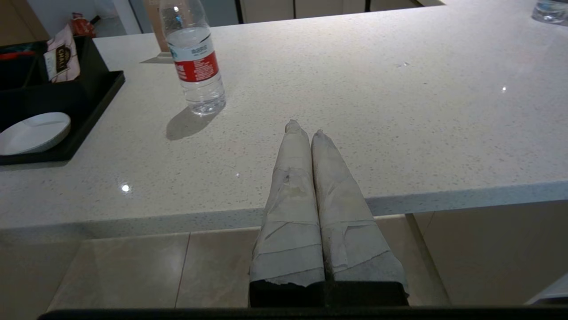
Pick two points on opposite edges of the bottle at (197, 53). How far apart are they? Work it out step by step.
Physical size ~ 5.9 cm
Edge pixels: (173, 60), (213, 49)
Size in the image = sqrt((213 - 173)**2 + (60 - 49)**2) = 41 px
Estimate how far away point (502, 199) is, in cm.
34.4
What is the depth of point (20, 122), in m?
0.473
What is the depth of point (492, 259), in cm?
76.3
